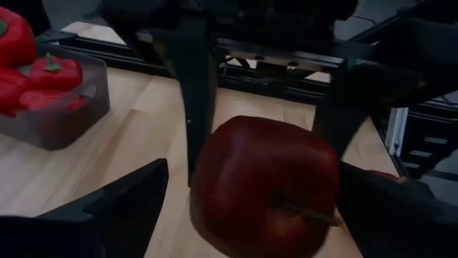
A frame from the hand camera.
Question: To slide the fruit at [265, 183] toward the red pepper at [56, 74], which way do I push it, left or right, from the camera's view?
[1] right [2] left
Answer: [2]

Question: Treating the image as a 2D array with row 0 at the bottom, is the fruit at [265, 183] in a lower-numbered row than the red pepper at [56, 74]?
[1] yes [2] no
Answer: [1]

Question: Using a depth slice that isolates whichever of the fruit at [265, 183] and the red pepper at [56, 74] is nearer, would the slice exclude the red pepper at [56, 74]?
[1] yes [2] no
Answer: [1]

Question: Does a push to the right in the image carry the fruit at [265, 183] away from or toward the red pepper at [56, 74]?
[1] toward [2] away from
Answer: [2]

